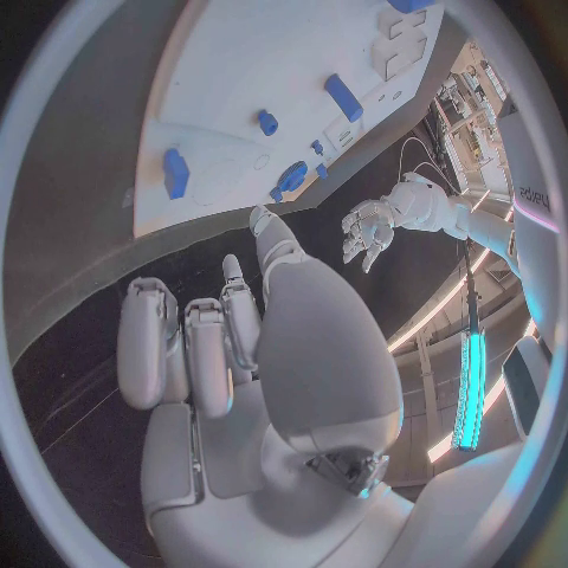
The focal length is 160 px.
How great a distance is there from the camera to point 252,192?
0.237 meters

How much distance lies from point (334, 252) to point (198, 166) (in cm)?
98.8

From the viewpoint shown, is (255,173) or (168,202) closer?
(168,202)

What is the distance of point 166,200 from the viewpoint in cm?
12.3

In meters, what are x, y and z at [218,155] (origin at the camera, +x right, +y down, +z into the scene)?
(-0.056, -0.095, 0.124)

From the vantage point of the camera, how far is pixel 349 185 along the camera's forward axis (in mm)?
709

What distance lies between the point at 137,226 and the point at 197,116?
107 mm

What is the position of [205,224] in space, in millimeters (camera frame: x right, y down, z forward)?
(-111, -72, 221)

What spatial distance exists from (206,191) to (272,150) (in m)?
0.090

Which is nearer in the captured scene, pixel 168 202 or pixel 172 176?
pixel 172 176

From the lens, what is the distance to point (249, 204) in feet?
0.874

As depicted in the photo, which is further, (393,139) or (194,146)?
(393,139)

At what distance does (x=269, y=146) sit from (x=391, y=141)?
644mm

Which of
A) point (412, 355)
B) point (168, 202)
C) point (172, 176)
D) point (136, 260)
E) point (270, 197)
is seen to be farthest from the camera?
point (412, 355)

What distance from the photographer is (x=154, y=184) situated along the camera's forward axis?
0.320 feet

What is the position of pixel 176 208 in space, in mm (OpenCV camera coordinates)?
(-109, -64, 144)

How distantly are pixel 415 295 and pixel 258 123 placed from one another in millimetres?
1368

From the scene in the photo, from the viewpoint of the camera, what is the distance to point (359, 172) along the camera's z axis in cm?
65.9

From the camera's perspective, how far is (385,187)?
0.635 meters

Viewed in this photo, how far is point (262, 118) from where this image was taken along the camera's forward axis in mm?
96

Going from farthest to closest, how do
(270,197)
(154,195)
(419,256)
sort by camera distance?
(419,256), (270,197), (154,195)

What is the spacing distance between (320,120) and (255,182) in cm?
11.5

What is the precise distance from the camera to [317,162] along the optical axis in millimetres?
291
